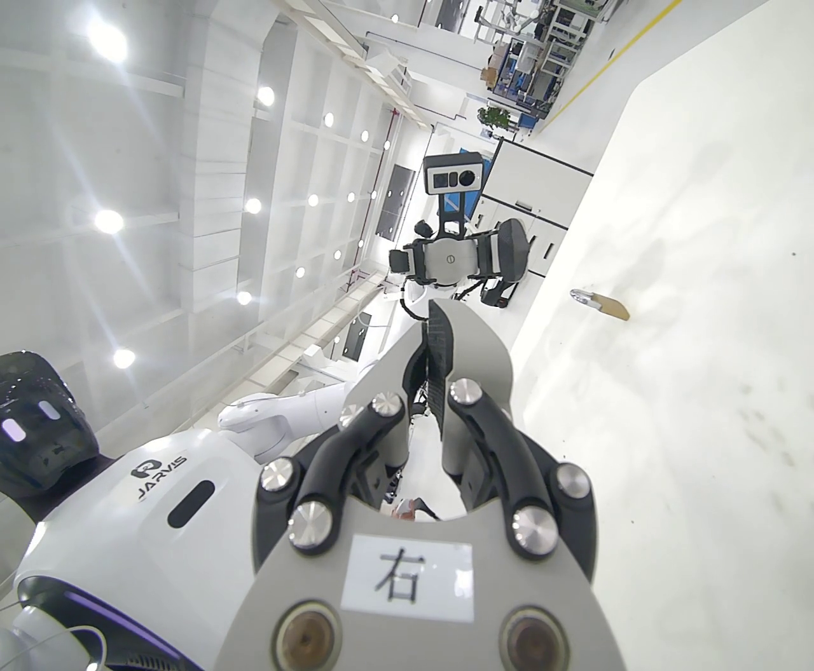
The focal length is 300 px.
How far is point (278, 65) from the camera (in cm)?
322.7
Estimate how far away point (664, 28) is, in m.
1.95
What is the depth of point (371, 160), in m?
5.92
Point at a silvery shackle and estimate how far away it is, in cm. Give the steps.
Location: (582, 297)
Endpoints: (570, 291), (600, 303)
Size in the image = √((600 - 570)² + (303 - 291)²) = 32 px
True size ≈ 3.6 cm
Distance from the camera = focal length × true size / size in the image = 300 × 3.6 / 32 = 33.8 cm
